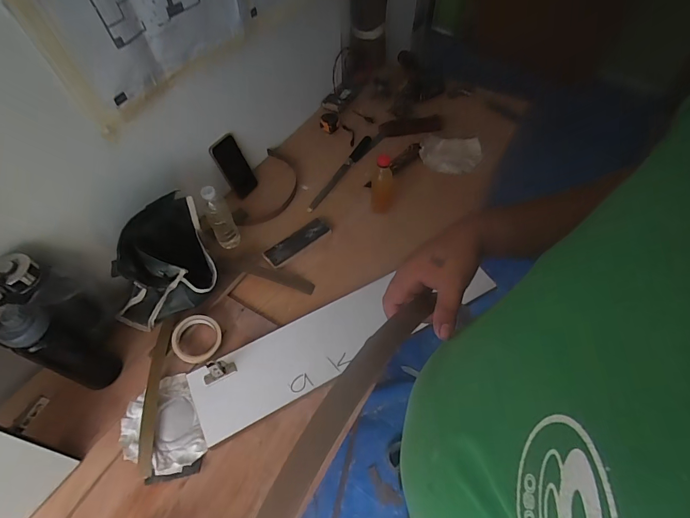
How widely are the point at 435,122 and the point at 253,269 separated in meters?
0.742

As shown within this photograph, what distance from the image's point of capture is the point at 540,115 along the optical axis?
49.12 inches

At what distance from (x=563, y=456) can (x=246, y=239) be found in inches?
35.23

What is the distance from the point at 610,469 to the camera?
17.2 cm

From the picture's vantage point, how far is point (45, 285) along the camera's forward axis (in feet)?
2.210

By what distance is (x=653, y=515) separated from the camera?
0.498 ft

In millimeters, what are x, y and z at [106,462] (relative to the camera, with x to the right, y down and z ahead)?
(-431, 368, 678)

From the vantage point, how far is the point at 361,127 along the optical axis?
1150 millimetres

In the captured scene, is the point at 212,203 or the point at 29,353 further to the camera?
the point at 212,203

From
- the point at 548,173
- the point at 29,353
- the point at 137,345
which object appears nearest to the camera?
the point at 29,353

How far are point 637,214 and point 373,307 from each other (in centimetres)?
60.6

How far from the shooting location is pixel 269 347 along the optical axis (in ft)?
2.530

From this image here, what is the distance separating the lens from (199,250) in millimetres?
847

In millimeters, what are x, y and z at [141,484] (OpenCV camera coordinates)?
(-358, 395, 660)

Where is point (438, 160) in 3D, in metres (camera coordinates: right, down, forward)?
(0.271, -0.286, 1.091)

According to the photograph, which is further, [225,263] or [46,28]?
[225,263]

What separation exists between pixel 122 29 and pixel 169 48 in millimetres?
101

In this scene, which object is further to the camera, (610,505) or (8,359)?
(8,359)

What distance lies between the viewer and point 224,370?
2.462 feet

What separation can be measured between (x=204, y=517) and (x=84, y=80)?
2.481 feet

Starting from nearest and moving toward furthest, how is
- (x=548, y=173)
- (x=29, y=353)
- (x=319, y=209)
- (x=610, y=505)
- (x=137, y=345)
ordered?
(x=610, y=505)
(x=29, y=353)
(x=137, y=345)
(x=319, y=209)
(x=548, y=173)

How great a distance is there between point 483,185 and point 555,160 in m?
0.452

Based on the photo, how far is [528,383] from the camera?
0.781 feet
